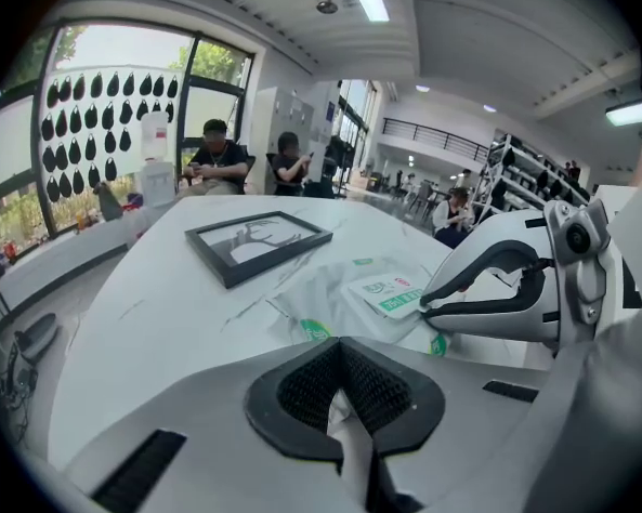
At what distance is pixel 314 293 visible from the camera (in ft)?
0.469

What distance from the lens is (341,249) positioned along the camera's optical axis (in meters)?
0.284

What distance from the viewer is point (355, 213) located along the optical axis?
0.527m

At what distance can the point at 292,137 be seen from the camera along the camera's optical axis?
5.650 ft

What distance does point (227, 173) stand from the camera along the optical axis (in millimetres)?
1292

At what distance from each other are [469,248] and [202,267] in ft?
0.894

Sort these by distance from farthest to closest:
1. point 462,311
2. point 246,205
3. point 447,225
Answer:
1. point 447,225
2. point 246,205
3. point 462,311

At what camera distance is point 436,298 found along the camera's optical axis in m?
0.110

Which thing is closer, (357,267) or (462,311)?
(462,311)

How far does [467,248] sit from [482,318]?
0.181ft

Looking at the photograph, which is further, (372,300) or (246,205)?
(246,205)

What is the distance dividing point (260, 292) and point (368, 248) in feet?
0.708

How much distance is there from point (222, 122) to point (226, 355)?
1849 millimetres

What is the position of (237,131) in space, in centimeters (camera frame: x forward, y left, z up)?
(206.7, 133.5, 194.6)

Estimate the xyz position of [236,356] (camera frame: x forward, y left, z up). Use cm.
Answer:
(10.4, 6.4, -7.4)

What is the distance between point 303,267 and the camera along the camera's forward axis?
0.218m

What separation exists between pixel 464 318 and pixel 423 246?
1.104ft

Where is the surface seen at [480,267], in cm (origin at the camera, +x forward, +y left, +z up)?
(9.1, -11.9, -0.8)

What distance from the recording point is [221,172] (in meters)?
1.257

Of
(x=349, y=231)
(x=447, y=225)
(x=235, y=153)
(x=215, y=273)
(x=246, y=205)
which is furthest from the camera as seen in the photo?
(x=447, y=225)

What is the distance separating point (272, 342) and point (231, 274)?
0.086 metres

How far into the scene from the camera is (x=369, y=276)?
0.167 metres

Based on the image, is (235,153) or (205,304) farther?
(235,153)
